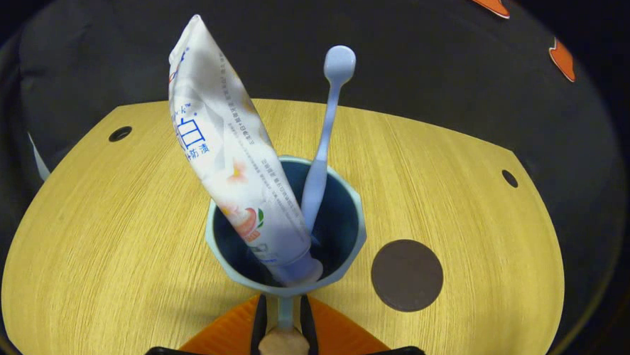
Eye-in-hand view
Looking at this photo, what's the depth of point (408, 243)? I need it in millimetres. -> 220 mm
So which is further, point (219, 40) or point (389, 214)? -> point (219, 40)
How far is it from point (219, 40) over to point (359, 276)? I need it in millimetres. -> 478 mm
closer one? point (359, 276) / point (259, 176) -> point (259, 176)
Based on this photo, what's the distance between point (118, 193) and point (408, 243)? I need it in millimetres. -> 368 mm
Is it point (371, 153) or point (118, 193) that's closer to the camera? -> point (118, 193)
